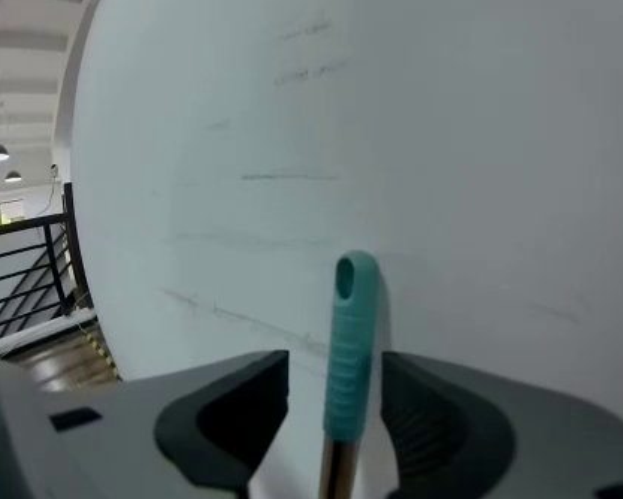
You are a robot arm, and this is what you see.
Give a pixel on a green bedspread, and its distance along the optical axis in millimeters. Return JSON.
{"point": null, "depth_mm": null}

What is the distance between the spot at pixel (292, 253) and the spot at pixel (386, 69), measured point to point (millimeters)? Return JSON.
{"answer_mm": 117}

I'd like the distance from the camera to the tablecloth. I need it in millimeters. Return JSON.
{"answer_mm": null}

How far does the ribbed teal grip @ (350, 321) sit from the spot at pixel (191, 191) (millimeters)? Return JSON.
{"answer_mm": 175}

